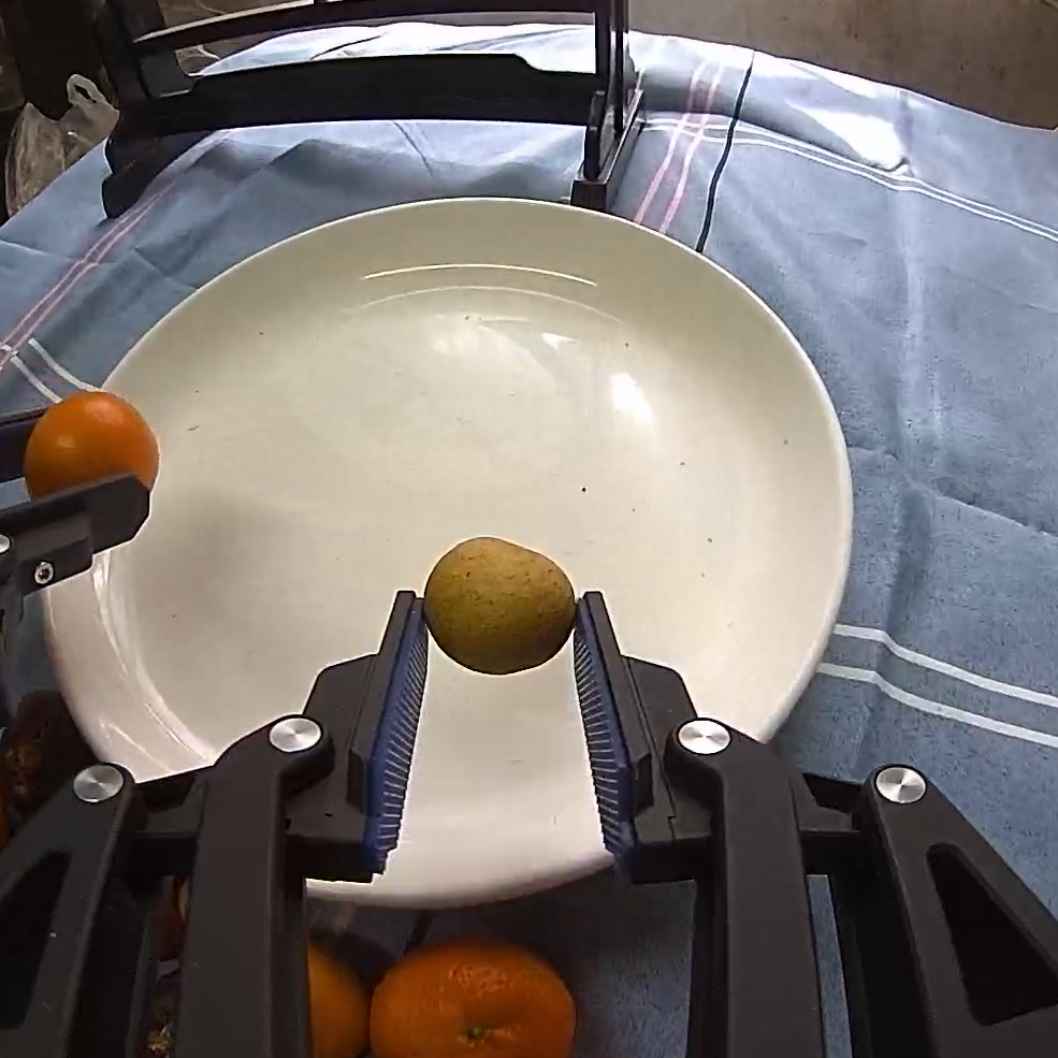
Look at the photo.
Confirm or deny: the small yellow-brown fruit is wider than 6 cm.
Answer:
no
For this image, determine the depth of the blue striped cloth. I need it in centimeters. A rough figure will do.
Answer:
roughly 21 cm
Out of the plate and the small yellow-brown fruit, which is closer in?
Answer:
the small yellow-brown fruit
